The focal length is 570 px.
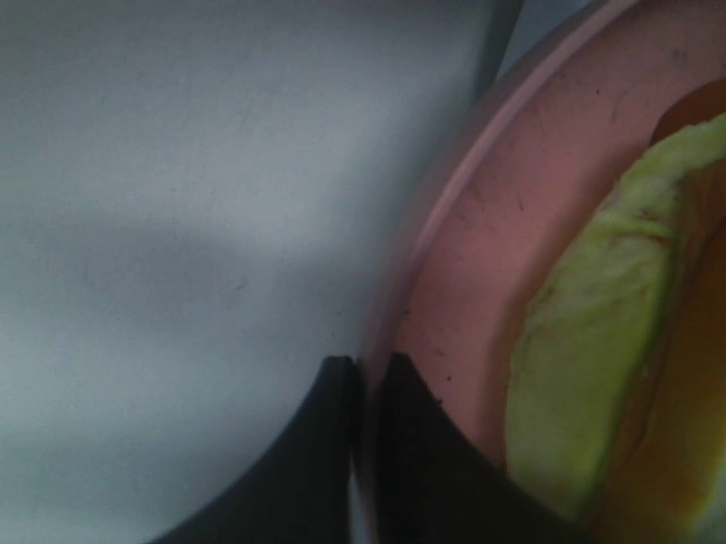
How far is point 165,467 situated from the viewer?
0.198m

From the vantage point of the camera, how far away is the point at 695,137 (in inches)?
5.12

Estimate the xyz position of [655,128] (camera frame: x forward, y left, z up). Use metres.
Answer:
(0.133, -0.068, 0.028)

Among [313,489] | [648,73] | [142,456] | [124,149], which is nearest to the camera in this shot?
[313,489]

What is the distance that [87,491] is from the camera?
19.0cm

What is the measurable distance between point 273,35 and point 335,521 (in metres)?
0.156

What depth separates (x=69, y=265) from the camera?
17.4 cm

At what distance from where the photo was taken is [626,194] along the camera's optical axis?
0.428 ft

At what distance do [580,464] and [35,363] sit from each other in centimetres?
15.8

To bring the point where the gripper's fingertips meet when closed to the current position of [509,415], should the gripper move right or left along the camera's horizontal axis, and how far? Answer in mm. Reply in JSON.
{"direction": "right", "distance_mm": 35}

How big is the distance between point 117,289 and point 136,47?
74 millimetres

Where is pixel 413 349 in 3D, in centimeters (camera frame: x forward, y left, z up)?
(12.6, -1.1, -2.2)

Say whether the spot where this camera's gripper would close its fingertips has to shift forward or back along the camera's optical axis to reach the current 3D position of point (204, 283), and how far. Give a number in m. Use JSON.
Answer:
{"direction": "forward", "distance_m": 0.070}

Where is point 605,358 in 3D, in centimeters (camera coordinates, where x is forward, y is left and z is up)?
(13.2, -5.6, -2.5)

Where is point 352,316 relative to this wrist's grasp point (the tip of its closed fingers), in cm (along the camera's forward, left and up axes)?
(9.3, 0.4, 0.6)

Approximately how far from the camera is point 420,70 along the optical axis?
20.2 centimetres

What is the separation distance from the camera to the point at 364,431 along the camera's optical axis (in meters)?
0.106

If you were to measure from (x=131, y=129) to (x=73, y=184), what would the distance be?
0.076 feet

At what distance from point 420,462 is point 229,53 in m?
0.143

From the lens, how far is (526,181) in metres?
0.125

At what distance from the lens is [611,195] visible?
0.431 feet

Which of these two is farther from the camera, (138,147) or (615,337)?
(138,147)

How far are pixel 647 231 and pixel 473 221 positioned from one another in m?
0.041

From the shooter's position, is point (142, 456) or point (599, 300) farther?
point (142, 456)

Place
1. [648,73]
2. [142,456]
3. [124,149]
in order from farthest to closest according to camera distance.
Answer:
[142,456], [124,149], [648,73]

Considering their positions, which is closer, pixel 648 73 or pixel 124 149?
pixel 648 73

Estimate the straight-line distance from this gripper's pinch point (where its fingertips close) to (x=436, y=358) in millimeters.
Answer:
19
